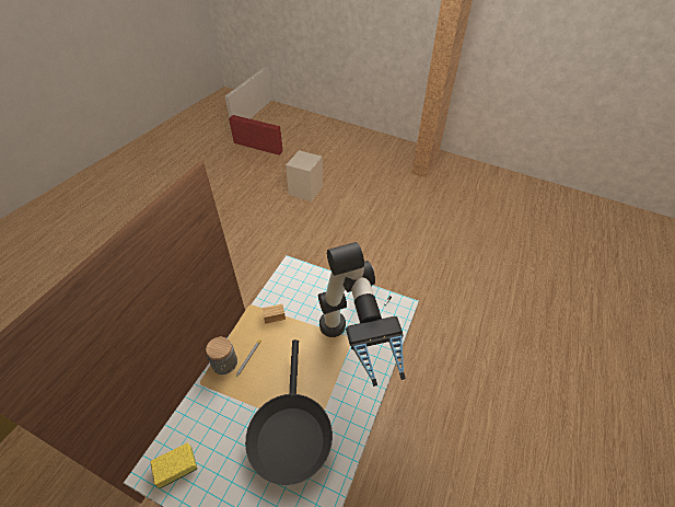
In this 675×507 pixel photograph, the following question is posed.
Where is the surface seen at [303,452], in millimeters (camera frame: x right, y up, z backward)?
(-95, -555, -1125)

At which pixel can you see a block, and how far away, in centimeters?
[274,313], 139.4 centimeters

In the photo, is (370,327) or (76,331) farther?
(76,331)

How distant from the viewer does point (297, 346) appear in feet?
4.18

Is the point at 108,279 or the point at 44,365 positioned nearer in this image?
the point at 44,365

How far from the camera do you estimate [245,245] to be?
285.3 cm

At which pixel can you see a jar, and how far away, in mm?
(221, 355), 1217 mm

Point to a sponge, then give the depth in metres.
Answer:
(173, 465), 1.069 metres

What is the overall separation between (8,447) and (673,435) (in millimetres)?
3233

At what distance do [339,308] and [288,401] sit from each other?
0.32 metres

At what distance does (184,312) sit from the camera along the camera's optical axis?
64.68 inches

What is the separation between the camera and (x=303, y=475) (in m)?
1.07

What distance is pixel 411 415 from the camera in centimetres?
205.4

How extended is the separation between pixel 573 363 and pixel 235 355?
192.5 cm

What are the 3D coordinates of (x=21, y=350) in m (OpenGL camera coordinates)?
(-0.809, -0.250, -1.028)

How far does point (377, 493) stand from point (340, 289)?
120.3 cm

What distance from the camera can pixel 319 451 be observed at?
112.8cm

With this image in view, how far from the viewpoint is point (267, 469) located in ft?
3.60

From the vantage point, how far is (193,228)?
1.53 m

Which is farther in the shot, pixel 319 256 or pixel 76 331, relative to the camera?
pixel 319 256

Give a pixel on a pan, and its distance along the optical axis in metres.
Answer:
[289, 435], 1.157 metres
